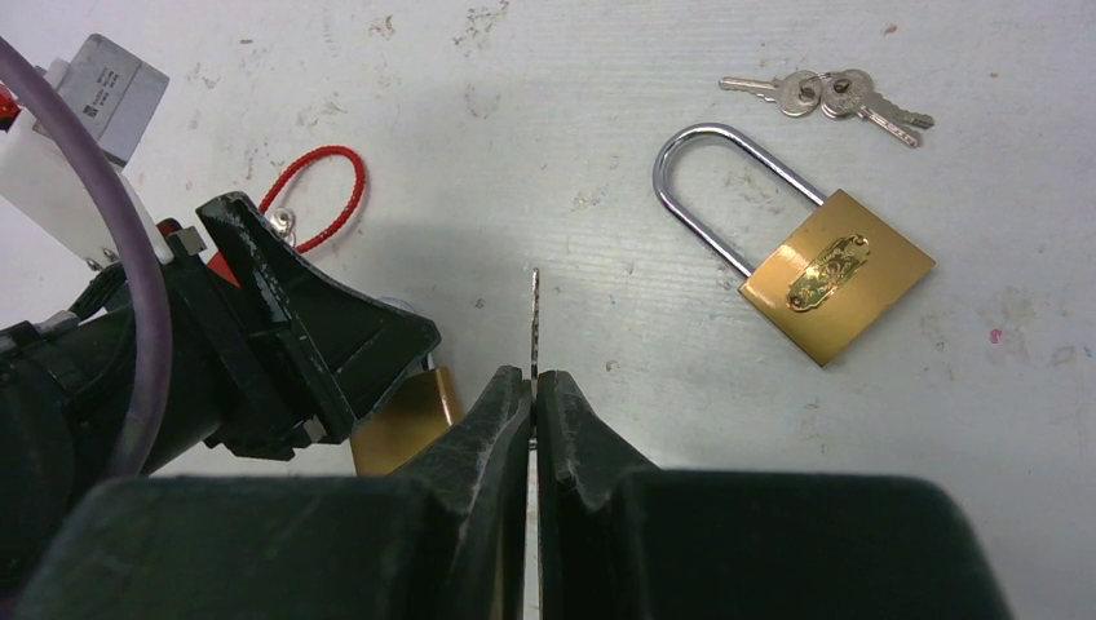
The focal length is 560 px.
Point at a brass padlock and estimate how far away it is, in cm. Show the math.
Location: (843, 268)
Opposite edges: (678, 131), (878, 315)
Apparent size = √((878 - 678)² + (315 - 131)²) = 272 px
Actual size ≈ 11.4 cm
Depth = focal length · actual size / apparent size = 560 · 11.4 / 272 = 23.5 cm
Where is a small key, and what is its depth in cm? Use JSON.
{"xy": [796, 96], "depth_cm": 24.3}
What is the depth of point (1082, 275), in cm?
19.9
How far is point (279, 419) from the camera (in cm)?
20.5
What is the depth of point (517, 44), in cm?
30.3
